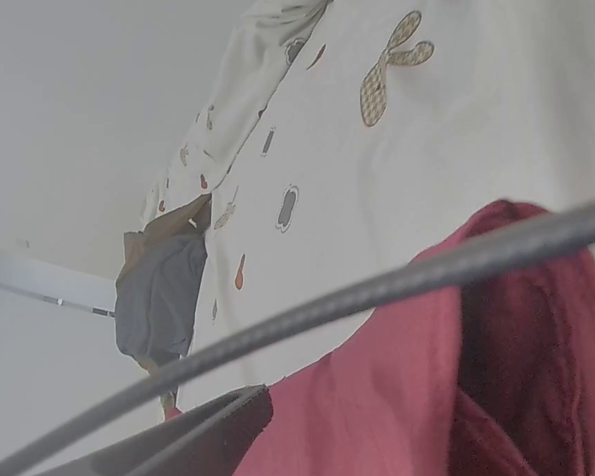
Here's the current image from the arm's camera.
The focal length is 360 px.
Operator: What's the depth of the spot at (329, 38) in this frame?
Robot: 0.388 m
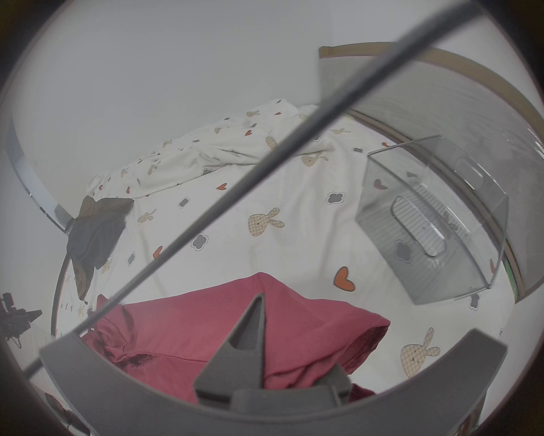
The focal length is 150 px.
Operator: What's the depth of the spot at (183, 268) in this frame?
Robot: 0.292 m
